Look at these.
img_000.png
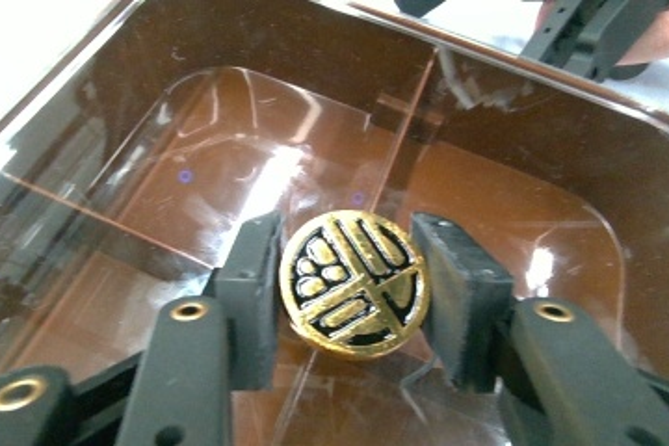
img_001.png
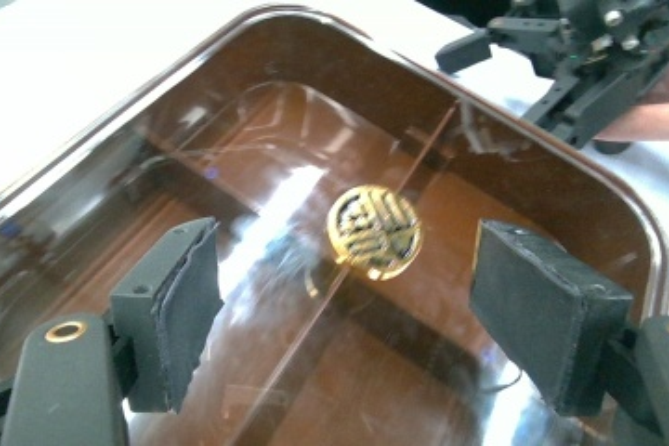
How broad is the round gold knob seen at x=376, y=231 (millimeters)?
32
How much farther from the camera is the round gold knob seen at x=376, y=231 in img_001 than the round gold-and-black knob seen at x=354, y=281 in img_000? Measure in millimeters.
50
